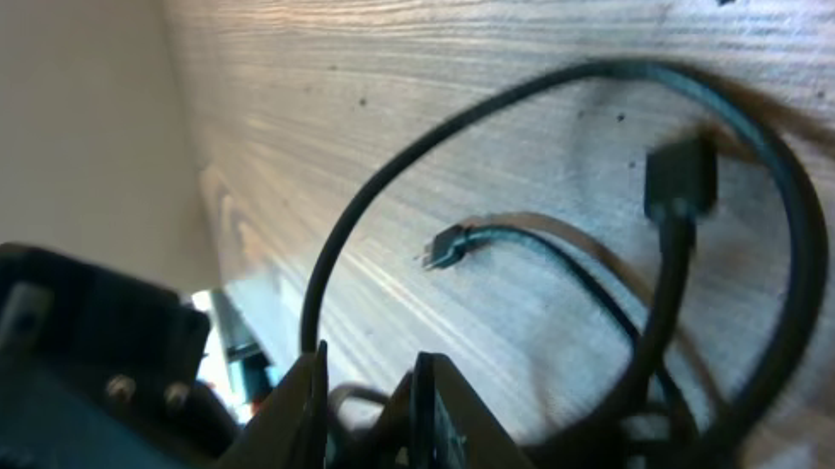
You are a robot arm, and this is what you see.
1. Please estimate how far the connector @ 443,253 lies ahead of the gripper tips along its pointing axis. I need it in centimeters. Just the number.
14.1
2. Within 4 cm, is the end effector aimed at the connector @ 443,253? Answer yes or no.
No.
